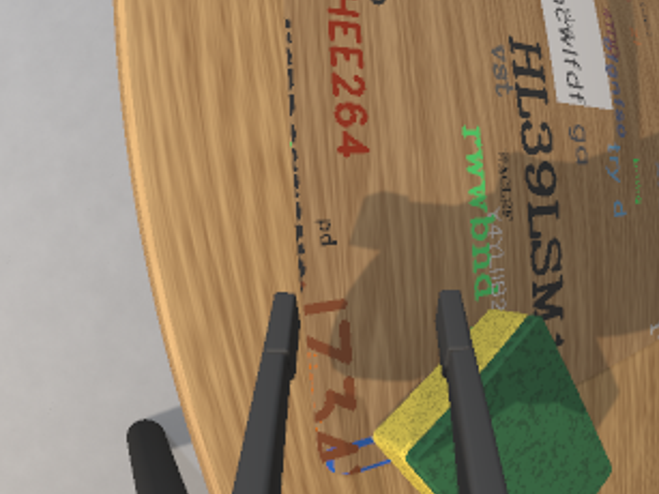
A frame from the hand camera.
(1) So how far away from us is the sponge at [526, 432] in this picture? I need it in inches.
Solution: Around 6.5 in.
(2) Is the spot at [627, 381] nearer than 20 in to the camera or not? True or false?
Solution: True.
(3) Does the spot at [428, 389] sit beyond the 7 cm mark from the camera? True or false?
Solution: True.
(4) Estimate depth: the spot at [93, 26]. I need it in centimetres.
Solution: Around 94.0 cm.
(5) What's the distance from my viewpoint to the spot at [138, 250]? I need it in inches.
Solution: Around 39.8 in.
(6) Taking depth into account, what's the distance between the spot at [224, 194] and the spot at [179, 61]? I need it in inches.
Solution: Around 1.7 in.
